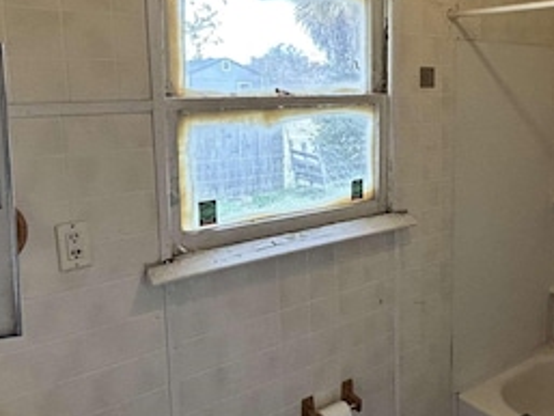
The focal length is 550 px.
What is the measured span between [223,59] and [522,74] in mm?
1362

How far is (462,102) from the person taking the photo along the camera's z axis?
2.06m

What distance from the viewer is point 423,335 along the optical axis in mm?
2162

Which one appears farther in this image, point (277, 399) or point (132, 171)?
point (277, 399)

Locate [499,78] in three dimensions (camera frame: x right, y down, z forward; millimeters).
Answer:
(955, -554, 2136)

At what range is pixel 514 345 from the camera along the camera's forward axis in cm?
247

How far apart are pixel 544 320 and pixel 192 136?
197 centimetres

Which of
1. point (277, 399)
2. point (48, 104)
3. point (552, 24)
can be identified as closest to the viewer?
point (48, 104)

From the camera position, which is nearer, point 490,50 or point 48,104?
point 48,104

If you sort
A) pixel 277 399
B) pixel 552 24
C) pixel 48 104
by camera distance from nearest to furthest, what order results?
pixel 48 104
pixel 277 399
pixel 552 24

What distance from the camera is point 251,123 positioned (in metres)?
1.73

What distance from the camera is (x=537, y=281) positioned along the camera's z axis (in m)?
2.49

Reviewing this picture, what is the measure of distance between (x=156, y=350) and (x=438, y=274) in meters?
1.09

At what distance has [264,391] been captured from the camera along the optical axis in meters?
1.85

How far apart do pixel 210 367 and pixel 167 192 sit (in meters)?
0.55

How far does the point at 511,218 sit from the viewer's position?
2.32 m

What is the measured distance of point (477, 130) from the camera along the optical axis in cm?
212

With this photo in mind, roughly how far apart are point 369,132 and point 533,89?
92cm

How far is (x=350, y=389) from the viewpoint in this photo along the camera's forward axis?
6.57 ft

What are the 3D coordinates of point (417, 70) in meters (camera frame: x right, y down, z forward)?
(0.53, -0.52, 1.93)

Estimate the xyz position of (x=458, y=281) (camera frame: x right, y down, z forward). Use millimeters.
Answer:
(777, 303, 2212)

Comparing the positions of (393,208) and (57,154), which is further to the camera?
(393,208)

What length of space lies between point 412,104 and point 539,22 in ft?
2.78
